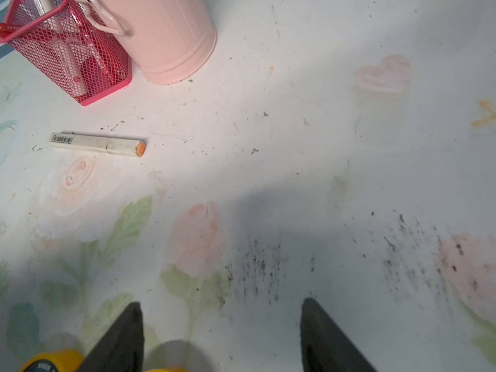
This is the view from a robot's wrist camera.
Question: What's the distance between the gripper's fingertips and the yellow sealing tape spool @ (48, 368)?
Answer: 6 in.

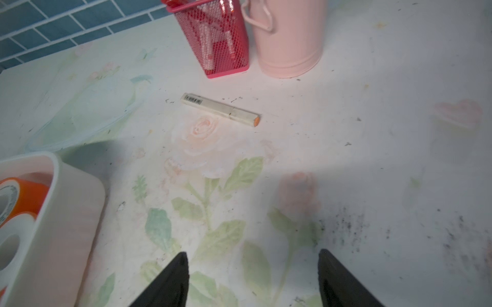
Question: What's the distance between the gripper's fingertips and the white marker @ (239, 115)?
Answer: 7 in.

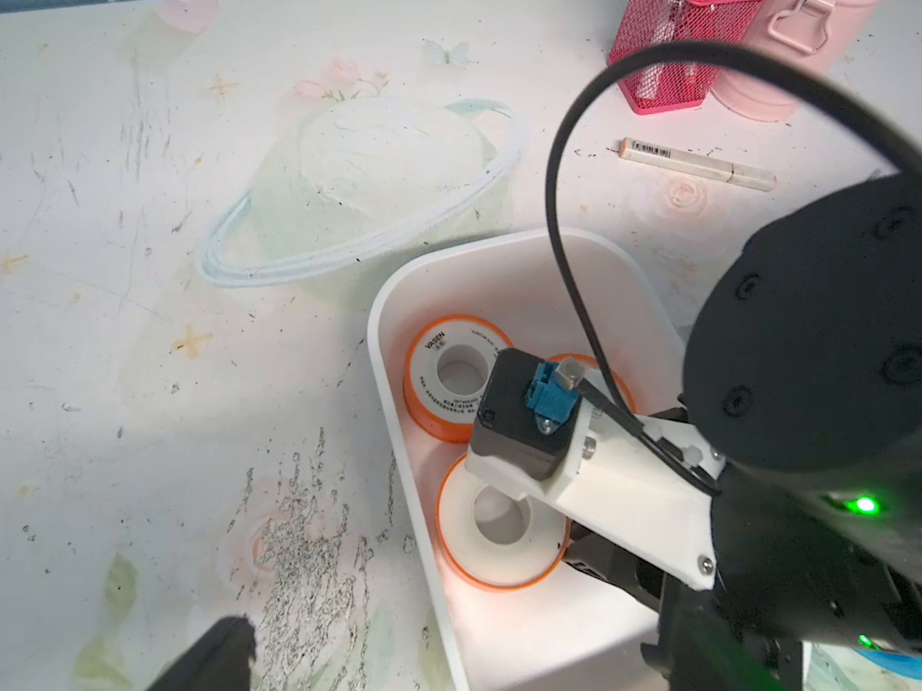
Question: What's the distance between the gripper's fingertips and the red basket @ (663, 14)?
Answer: 17 in.

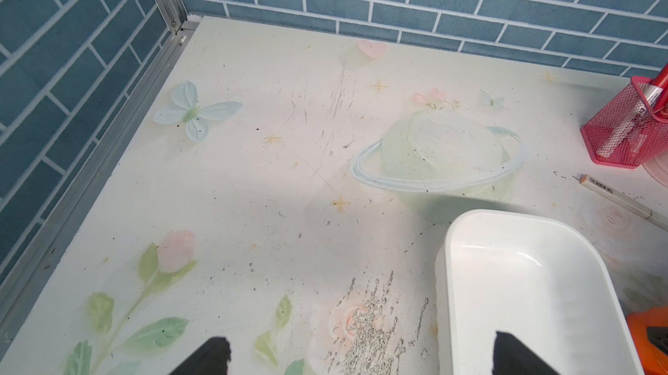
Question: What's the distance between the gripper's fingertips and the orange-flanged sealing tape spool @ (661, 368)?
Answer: 14 in.

